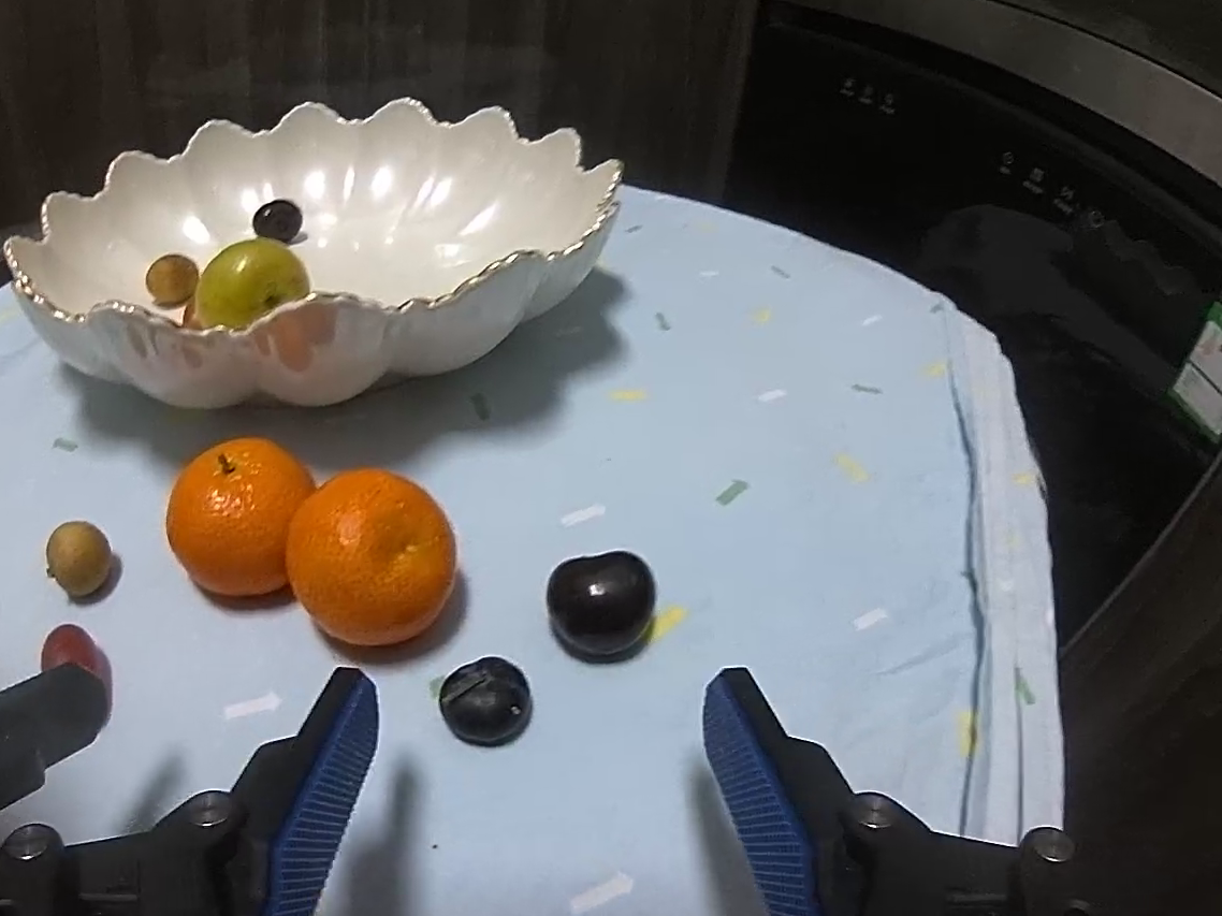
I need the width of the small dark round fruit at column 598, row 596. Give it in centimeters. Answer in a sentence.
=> From the image, the width of the small dark round fruit at column 598, row 596 is estimated at 2.7 cm.
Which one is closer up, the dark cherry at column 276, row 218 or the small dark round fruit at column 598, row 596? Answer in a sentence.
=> Out of the dark cherry at column 276, row 218 and the small dark round fruit at column 598, row 596, closest to the camera is the small dark round fruit.
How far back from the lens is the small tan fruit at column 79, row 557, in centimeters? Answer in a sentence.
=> In this image, the depth of the small tan fruit at column 79, row 557 is roughly 16.0 cm.
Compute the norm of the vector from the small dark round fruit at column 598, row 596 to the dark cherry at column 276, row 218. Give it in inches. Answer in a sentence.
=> The distance separating the small dark round fruit at column 598, row 596 and the dark cherry at column 276, row 218 is roughly 11.2 in.
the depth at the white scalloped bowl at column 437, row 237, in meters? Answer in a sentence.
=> The depth of the white scalloped bowl at column 437, row 237 is 0.340 m.
